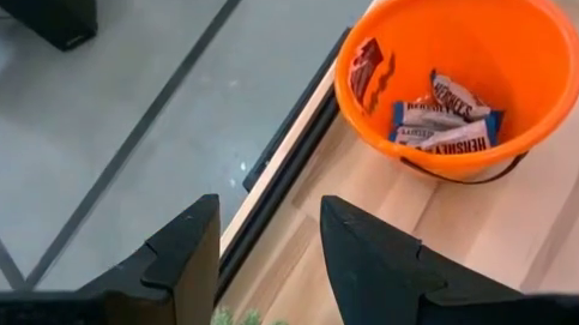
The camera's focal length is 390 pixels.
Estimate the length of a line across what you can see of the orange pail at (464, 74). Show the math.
True size: about 16.6 cm
Endpoints: (356, 25), (563, 119)
Size in pixels = sqrt((563 - 356)^2 + (119 - 25)^2) = 227 px
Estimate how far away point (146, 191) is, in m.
1.60
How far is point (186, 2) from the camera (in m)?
1.94
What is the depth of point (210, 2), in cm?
186.8
